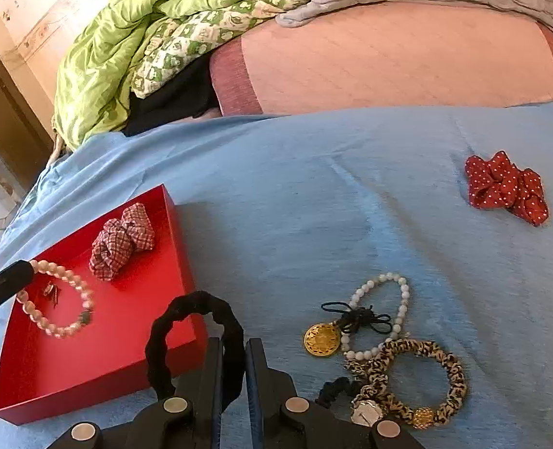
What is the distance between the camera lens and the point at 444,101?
43.8cm

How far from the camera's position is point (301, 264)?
0.804 feet

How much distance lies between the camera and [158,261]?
11.40 inches

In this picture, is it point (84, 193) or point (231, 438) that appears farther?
point (84, 193)

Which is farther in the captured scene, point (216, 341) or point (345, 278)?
point (345, 278)

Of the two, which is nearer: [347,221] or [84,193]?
[347,221]

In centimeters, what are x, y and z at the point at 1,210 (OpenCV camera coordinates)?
(-99.7, -10.2, 75.0)

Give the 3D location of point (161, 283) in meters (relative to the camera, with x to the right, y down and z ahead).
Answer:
(-0.109, 0.055, 0.264)

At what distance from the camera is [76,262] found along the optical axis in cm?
32.8

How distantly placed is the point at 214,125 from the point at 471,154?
1.422 ft

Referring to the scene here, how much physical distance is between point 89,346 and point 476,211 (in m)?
0.388

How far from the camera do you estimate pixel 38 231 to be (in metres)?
0.429

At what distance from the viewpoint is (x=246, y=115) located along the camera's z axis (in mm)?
541

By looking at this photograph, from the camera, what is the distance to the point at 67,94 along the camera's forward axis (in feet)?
1.948

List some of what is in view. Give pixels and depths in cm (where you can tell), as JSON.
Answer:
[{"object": "pearl bracelet", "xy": [61, 296]}, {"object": "bed", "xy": [332, 187], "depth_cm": 31.2}, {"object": "black scrunchie", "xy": [192, 307], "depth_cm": 13.3}]

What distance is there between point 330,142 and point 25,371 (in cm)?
47.2

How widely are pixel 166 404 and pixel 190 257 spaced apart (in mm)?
228

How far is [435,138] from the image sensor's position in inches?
13.51
